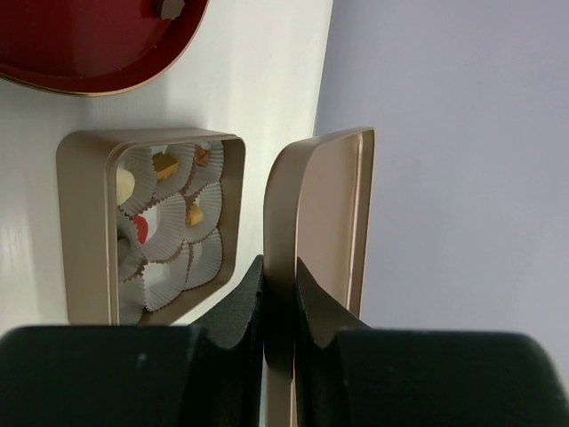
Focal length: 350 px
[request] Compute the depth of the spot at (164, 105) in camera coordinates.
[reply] about 34.6 centimeters
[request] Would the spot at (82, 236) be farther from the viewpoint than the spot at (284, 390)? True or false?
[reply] true
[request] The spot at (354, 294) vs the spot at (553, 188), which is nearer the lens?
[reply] the spot at (354, 294)
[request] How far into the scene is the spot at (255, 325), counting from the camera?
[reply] about 7.4 centimeters
